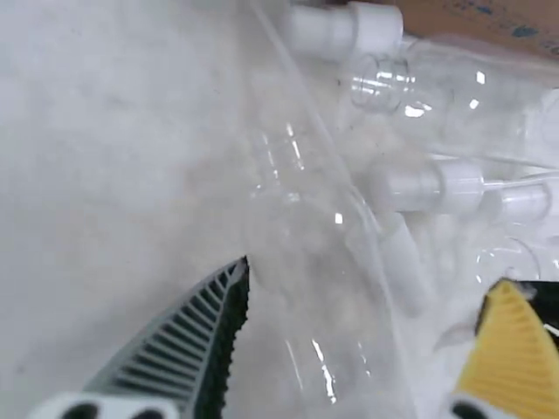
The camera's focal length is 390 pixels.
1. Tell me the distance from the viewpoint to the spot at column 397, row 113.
Around 6.7in
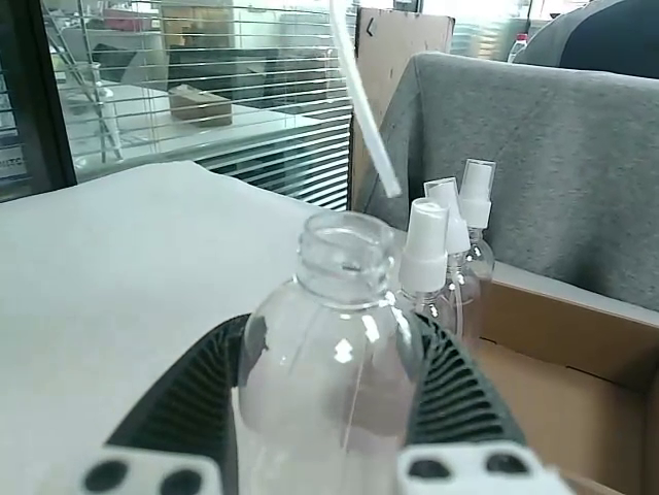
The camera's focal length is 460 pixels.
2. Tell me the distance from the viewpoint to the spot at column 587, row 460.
Around 10.9in
